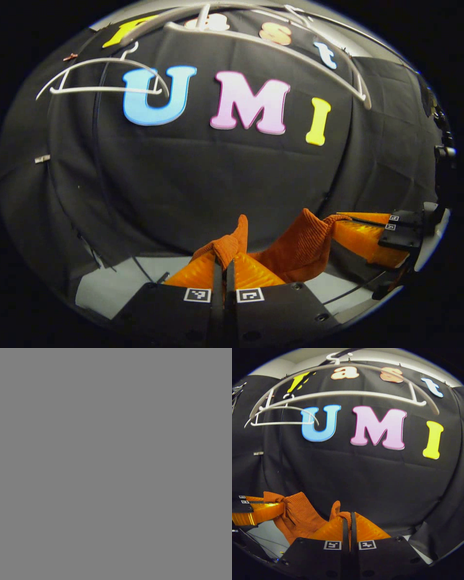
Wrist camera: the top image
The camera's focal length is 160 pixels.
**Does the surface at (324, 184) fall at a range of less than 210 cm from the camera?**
Yep.

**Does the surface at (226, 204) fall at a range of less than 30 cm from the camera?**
Nope.

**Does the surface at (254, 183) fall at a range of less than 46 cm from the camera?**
Nope.

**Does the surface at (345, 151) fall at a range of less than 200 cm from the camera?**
Yep.

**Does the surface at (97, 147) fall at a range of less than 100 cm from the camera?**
Yep.

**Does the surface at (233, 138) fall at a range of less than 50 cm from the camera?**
Nope.

